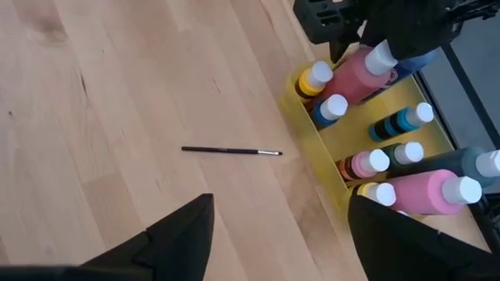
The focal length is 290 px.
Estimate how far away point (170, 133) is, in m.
0.394
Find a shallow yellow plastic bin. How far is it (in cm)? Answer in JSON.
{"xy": [343, 140], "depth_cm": 45.4}
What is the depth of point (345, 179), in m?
0.404
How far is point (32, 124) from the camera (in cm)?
35.7
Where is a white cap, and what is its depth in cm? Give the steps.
Location: (494, 162)
Edges: (493, 151), (497, 175)
Span in the image = √((497 - 493)² + (175 - 151)²) = 24 px
True span ≈ 2.6 cm
Depth = focal length · true span / span in the image = 290 · 2.6 / 24 = 31.4 cm
